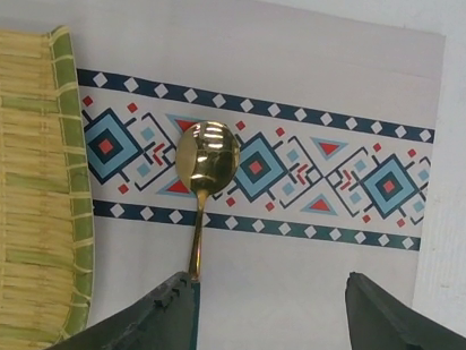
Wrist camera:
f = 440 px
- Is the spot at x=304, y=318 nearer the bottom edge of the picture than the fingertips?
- Yes.
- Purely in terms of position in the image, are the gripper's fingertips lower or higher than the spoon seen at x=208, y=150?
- The gripper's fingertips are lower in the image.
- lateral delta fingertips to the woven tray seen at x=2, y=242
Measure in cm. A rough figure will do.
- Approximately 16 cm to the left.
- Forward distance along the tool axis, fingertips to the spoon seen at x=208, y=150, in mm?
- Approx. 122 mm.
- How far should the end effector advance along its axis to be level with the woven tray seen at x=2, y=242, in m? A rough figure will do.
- Something like 0.08 m.
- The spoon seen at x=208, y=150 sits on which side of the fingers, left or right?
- Looks like left.
